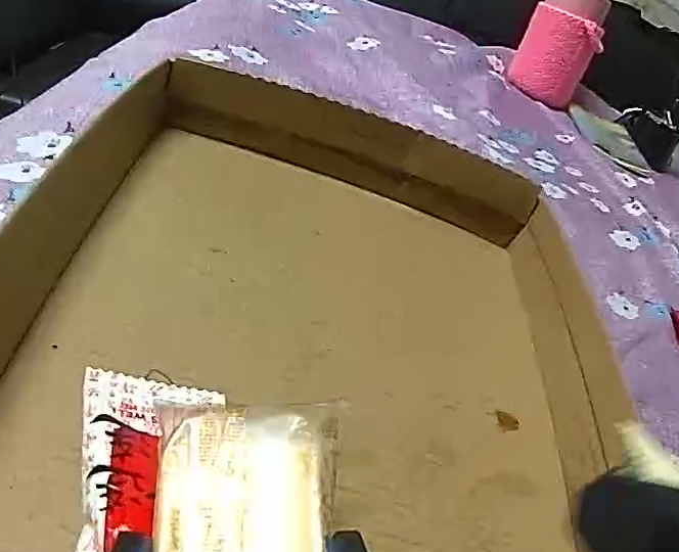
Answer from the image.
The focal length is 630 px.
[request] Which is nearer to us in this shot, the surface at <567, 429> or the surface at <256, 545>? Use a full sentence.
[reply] Comparing the surface at <567, 429> and the surface at <256, 545>, the smaller distance from the camera belongs to the surface at <256, 545>.
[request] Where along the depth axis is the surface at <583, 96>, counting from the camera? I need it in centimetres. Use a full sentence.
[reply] The surface at <583, 96> appears at a camera distance of 73.5 centimetres.
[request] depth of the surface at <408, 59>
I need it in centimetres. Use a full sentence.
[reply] From the viewpoint of this photo, the surface at <408, 59> is 59.8 centimetres away.
